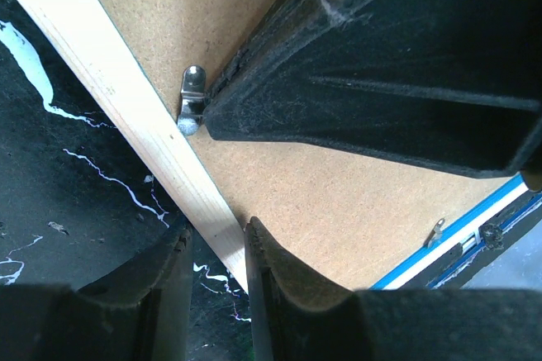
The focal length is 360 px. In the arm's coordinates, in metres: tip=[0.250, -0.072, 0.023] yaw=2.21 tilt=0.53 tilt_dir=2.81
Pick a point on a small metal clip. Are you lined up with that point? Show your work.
Small metal clip: at (192, 93)
Going straight down, the gripper lands at: (218, 220)
Gap right in the image ≈ -0.009 m
Gap up in the image ≈ 0.058 m
Image right, in the arm's axes = (cos(yaw), sin(yaw)) = (cos(2.21), sin(2.21)) = (-0.597, 0.803)
Image up, in the arm's axes = (-sin(yaw), cos(yaw)) = (-0.803, -0.597)
Move = gap right × image right + gap up × image up = -0.009 × (-0.597, 0.803) + 0.058 × (-0.803, -0.597) = (-0.041, -0.042) m
New position = tip + move = (0.250, -0.072) + (-0.041, -0.042) = (0.209, -0.114) m
Length of the move = √((-0.041)² + (-0.042)²) = 0.059 m
Lined up (within 0.02 m)? 0.059 ≥ 0.02, so no
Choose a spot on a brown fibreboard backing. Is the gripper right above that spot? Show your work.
Brown fibreboard backing: at (350, 207)
Going straight down, the gripper lands at: (218, 220)
Gap right in the image ≈ 0.071 m
Gap up in the image ≈ -0.014 m, after correcting for the viewing angle (in raw pixels, the point is above the landing spot)
Image right, in the arm's axes = (cos(yaw), sin(yaw)) = (cos(2.21), sin(2.21)) = (-0.597, 0.803)
Image up, in the arm's axes = (-sin(yaw), cos(yaw)) = (-0.803, -0.597)
Move = gap right × image right + gap up × image up = 0.071 × (-0.597, 0.803) + (-0.014) × (-0.803, -0.597) = (-0.031, 0.065) m
New position = tip + move = (0.250, -0.072) + (-0.031, 0.065) = (0.219, -0.007) m
Length of the move = √((-0.031)² + 0.065²) = 0.072 m
Lined up (within 0.02 m)? 0.072 ≥ 0.02, so no
